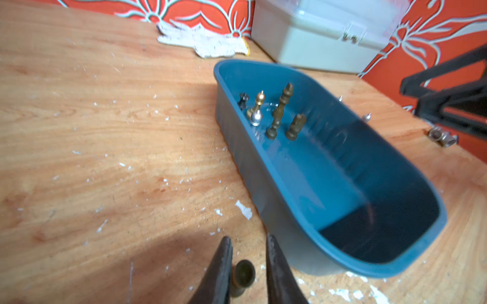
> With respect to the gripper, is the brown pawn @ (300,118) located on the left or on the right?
Confirmed: right.
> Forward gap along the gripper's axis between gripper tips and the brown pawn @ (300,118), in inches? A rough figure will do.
Approximately 6 inches.
